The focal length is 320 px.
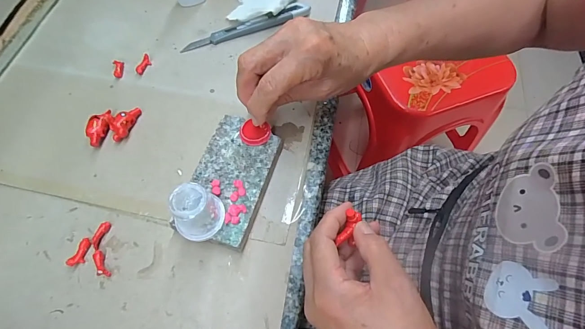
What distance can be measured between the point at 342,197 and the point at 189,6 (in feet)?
0.979

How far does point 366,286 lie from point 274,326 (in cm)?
7.9

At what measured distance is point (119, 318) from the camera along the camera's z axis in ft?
0.793

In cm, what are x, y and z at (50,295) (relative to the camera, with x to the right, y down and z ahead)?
(-18.7, 10.1, 24.9)

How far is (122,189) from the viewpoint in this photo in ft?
0.939

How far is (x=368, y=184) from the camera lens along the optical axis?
410 mm

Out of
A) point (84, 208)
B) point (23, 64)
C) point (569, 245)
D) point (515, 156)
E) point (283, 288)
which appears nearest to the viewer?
point (569, 245)

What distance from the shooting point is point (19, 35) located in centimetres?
35.9

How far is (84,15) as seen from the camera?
1.252 ft

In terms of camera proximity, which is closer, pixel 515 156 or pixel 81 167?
pixel 515 156

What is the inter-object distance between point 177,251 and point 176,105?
0.147 metres

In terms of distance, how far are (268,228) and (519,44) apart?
12.58 inches

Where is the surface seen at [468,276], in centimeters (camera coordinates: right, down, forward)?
(11.9, 7.5, 21.8)

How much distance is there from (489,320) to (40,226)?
341 millimetres

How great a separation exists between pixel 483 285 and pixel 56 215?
0.332m

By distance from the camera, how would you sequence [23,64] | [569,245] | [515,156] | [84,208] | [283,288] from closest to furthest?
[569,245] < [515,156] < [283,288] < [84,208] < [23,64]

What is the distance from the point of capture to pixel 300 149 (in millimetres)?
305

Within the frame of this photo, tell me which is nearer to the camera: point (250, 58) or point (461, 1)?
point (250, 58)

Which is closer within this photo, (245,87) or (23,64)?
(245,87)

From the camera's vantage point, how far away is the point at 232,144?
0.287 m

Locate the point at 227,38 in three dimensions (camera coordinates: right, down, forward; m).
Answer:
(-0.074, -0.143, 0.367)

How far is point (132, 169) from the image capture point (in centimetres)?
29.6

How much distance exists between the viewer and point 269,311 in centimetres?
24.4
